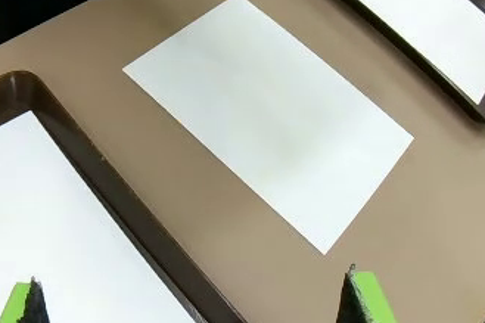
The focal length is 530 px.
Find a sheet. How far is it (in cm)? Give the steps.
Pixel: (258, 98)
Endpoints: (184, 28), (369, 197)
Apparent size = sqrt((369 - 184)^2 + (197 - 28)^2) = 251 px
Physical size: about 29.4 cm
Distance from the camera = focal length * physical size / apparent size = 530 * 29.4 / 251 = 62.1 cm
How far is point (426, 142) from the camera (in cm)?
61.6
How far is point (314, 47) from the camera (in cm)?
66.4
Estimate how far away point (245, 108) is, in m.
0.591
